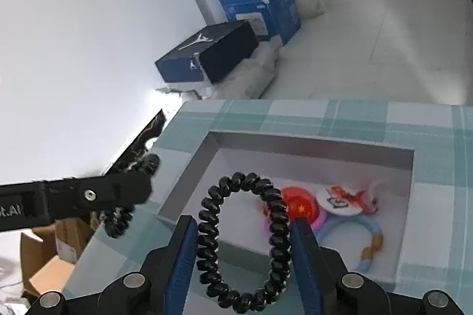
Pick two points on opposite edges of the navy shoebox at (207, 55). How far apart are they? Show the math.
Real size ≈ 39.6 cm
Opposite edges: (168, 82), (251, 27)
Size in the image = √((251 - 168)² + (82 - 27)²) = 100 px
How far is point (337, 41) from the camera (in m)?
1.235
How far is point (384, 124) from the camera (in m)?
0.277
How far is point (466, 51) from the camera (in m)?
0.902
